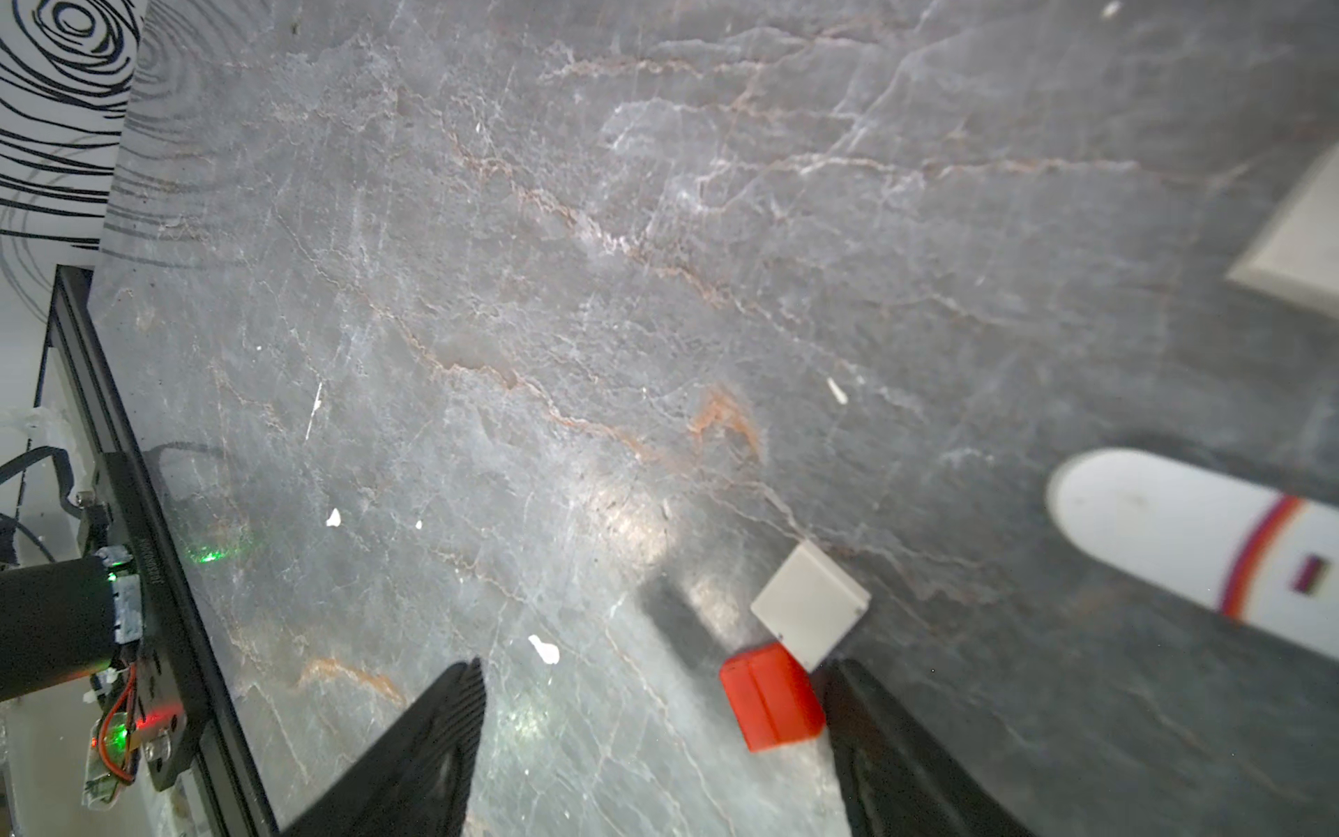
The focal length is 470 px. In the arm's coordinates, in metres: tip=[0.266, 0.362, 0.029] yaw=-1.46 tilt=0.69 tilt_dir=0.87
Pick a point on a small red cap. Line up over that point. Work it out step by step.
Small red cap: at (771, 697)
Going straight down, the gripper lands at: (700, 644)
Offset right in the picture ≈ 0.020 m
Offset up in the picture ≈ -0.003 m
Picture right, in the arm's axes = (cos(yaw), sin(yaw)) = (cos(-1.46), sin(-1.46)) = (0.111, -0.994)
Picture up, in the arm's axes = (-sin(yaw), cos(yaw)) = (0.994, 0.111)
Move = offset right · picture right + offset up · picture up = 0.020 · (0.111, -0.994) + (-0.003) · (0.994, 0.111) = (-0.001, -0.020) m
Goal = tip + move = (0.266, 0.362) + (-0.001, -0.020) = (0.265, 0.342) m
Distance to move = √((-0.001)² + (-0.020)²) = 0.02002 m
Already lined up (within 0.02 m)? 0.02002 ≥ 0.02, so no
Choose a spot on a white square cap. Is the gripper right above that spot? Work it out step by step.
White square cap: at (809, 605)
Going straight down, the gripper lands at: (700, 644)
Offset right in the picture ≈ 0.027 m
Offset up in the picture ≈ 0.014 m
Picture right, in the arm's axes = (cos(yaw), sin(yaw)) = (cos(-1.46), sin(-1.46)) = (0.111, -0.994)
Picture up, in the arm's axes = (-sin(yaw), cos(yaw)) = (0.994, 0.111)
Move = offset right · picture right + offset up · picture up = 0.027 · (0.111, -0.994) + 0.014 · (0.994, 0.111) = (0.017, -0.025) m
Goal = tip + move = (0.266, 0.362) + (0.017, -0.025) = (0.283, 0.337) m
Distance to move = √(0.017² + (-0.025)²) = 0.030 m
Lined up (within 0.02 m)? 0.030 ≥ 0.02, so no
